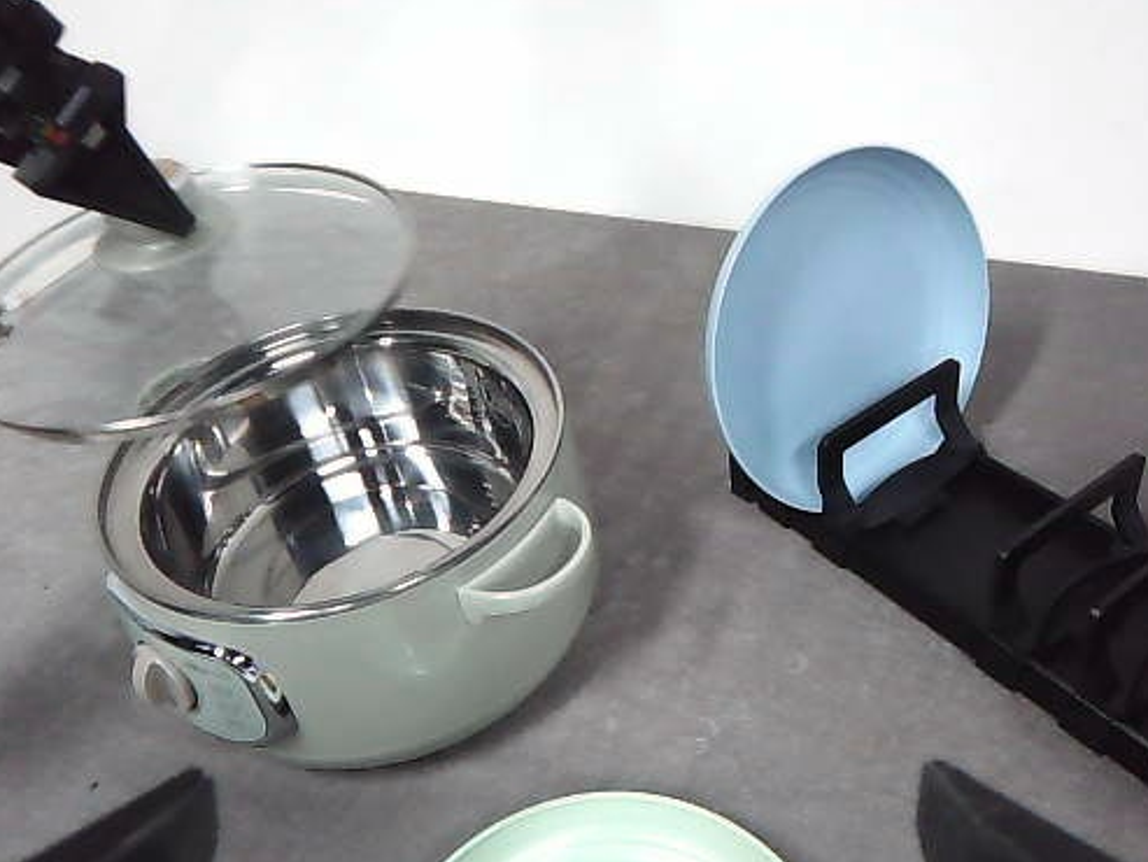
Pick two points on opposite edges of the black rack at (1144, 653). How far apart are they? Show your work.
Real size ≈ 12.1 cm
Edge pixels: (1006, 683), (1138, 500)
Size in the image = √((1138 − 1006)² + (683 − 500)²) = 226 px
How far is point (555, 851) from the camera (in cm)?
49.5
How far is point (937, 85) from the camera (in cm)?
74.3
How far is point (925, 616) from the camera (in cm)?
57.0
